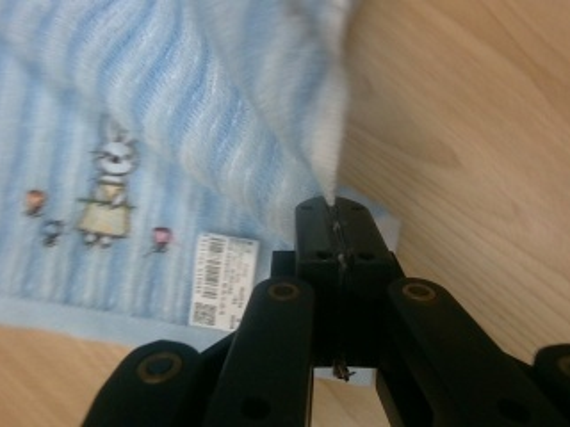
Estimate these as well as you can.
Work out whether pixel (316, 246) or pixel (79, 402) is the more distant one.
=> pixel (79, 402)
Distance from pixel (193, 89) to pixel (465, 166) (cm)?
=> 12.2
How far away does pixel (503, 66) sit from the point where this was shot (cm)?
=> 17.1
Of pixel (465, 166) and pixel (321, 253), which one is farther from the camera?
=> pixel (465, 166)
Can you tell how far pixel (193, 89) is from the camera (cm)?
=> 15.9
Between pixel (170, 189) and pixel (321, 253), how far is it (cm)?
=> 11.1
